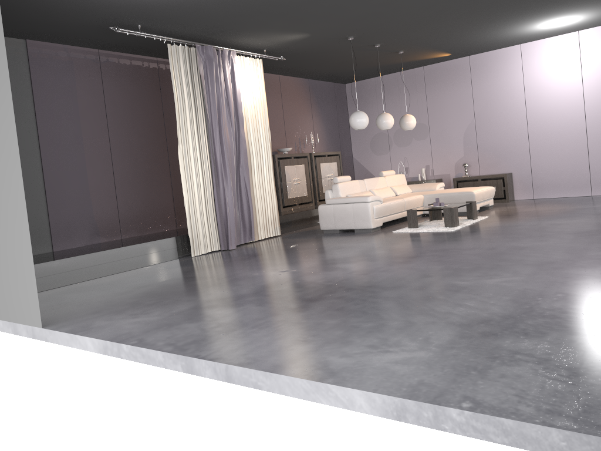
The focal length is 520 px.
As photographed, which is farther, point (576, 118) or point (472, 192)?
point (576, 118)

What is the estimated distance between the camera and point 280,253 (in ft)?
21.1

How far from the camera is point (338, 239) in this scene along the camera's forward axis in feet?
23.5

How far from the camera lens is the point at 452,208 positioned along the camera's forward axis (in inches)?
278

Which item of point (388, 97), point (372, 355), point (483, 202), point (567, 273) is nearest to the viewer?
point (372, 355)

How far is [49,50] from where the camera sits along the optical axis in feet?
22.2

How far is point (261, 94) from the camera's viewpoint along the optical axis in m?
8.25

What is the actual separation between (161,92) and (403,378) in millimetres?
6893

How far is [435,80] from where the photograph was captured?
1109 centimetres

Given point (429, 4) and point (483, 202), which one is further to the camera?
point (483, 202)

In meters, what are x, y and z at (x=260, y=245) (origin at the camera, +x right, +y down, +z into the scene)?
(-0.57, 0.66, 7.43)

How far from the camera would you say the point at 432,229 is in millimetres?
7085

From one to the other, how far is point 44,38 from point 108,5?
1.45 m

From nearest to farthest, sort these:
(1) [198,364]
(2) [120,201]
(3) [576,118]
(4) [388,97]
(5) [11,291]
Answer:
1. (1) [198,364]
2. (5) [11,291]
3. (2) [120,201]
4. (3) [576,118]
5. (4) [388,97]

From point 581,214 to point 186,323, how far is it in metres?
5.85

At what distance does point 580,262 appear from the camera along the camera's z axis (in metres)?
4.16

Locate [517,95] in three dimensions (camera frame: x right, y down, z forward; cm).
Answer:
(423, -203, 1012)

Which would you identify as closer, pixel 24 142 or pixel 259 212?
pixel 24 142

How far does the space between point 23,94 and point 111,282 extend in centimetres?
277

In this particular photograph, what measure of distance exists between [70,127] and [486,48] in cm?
762

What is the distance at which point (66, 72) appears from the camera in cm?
693

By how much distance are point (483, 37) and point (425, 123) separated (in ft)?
8.40

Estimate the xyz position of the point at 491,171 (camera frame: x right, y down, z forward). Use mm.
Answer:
(3883, -581, 10567)
